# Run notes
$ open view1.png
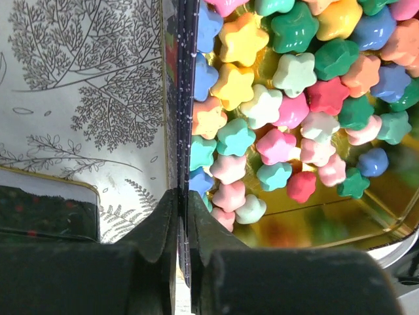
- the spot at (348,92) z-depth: 17 centimetres
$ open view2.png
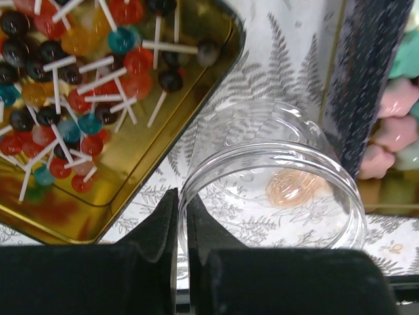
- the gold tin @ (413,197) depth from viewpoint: 18 centimetres
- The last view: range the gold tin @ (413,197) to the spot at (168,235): 17 centimetres
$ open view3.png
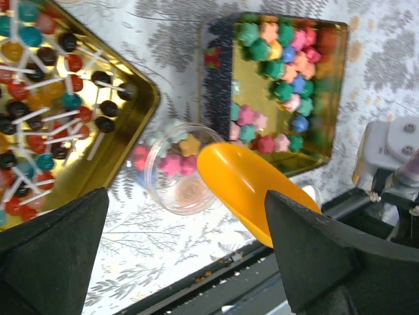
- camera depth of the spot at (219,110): 27 centimetres
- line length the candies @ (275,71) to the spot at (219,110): 10 centimetres
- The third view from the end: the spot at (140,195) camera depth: 19 centimetres
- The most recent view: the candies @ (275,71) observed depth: 33 centimetres
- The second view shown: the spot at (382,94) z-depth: 12 centimetres
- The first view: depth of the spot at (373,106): 19 centimetres
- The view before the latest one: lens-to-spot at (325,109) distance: 18 centimetres
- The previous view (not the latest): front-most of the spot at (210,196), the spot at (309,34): The spot at (309,34)
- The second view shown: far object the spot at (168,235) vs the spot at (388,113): The spot at (388,113)
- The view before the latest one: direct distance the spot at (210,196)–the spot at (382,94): 13 centimetres
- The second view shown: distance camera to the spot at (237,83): 17 centimetres
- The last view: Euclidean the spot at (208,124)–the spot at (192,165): 5 centimetres
